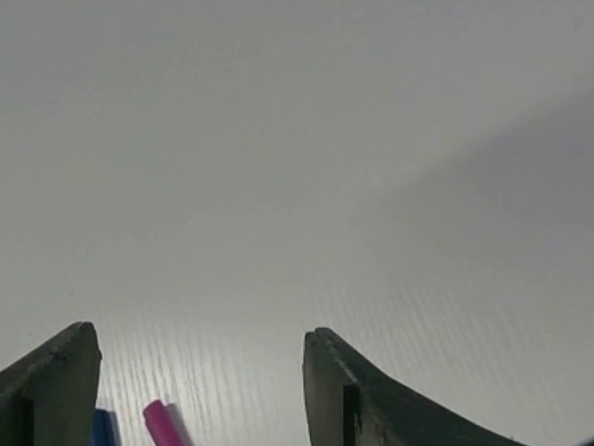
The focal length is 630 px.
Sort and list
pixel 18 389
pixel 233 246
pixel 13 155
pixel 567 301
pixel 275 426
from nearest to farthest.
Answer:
pixel 18 389 → pixel 567 301 → pixel 275 426 → pixel 233 246 → pixel 13 155

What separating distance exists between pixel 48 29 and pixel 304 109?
233mm

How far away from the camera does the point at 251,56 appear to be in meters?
0.377

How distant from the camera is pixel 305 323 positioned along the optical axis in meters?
0.307

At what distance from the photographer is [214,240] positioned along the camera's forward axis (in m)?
0.342

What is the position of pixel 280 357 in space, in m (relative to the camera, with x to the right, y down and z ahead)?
(-0.009, 0.066, 0.305)

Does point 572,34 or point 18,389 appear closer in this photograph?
point 18,389

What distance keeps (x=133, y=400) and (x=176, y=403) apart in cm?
2.7

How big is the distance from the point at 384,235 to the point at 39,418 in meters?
0.227

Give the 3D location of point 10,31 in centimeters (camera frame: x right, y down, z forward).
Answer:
(-22.4, -15.1, 47.7)

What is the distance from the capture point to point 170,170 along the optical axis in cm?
36.9

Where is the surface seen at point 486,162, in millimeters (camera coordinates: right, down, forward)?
(87, -28, 304)

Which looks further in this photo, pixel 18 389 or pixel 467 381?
pixel 467 381

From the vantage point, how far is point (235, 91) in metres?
0.373

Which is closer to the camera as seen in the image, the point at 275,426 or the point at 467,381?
the point at 467,381

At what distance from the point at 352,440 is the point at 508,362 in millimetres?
195

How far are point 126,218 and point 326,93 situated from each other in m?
0.136

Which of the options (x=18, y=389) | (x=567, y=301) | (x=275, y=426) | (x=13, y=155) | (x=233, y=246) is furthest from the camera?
(x=13, y=155)

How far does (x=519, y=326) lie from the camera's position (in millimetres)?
273

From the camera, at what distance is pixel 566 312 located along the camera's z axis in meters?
0.269

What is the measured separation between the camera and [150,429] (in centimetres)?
30.6

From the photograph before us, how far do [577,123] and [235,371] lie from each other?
7.66 inches

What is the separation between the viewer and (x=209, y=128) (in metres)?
0.370
